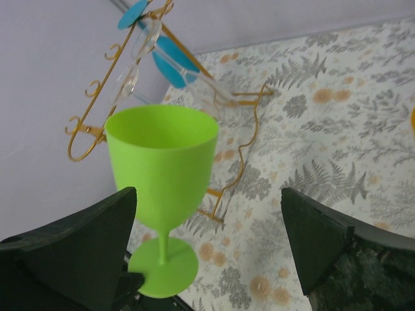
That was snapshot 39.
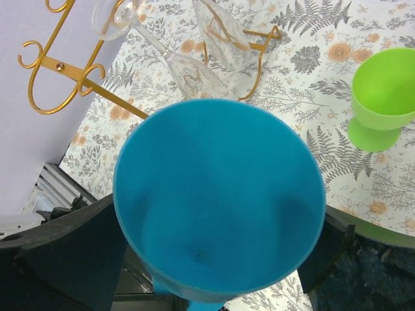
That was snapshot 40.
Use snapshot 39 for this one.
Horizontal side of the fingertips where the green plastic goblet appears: left
